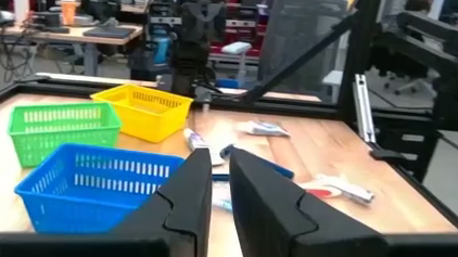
Measured sideways from the fingers, the position of the blue basket at [93, 182] is 130 millimeters left.
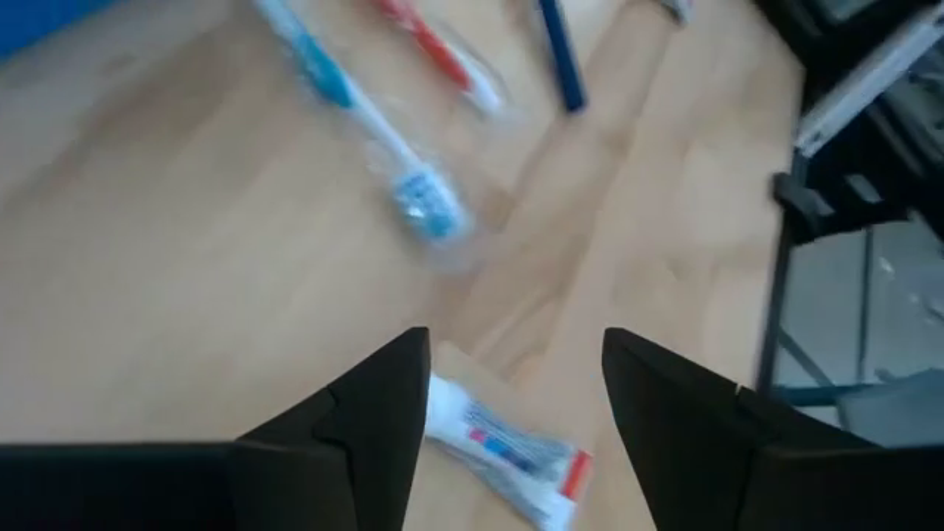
Measured sideways from the fingers, the position of the white mini tube at [528, 465] is 10 millimeters right.
